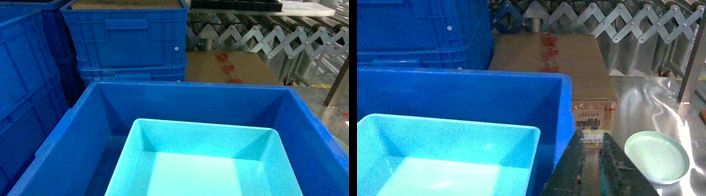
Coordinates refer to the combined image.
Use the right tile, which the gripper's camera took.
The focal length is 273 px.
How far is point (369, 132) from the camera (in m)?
0.493
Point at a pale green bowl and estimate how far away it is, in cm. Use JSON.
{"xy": [657, 156], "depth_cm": 79.6}
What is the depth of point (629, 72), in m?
1.874
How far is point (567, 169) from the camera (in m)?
0.076
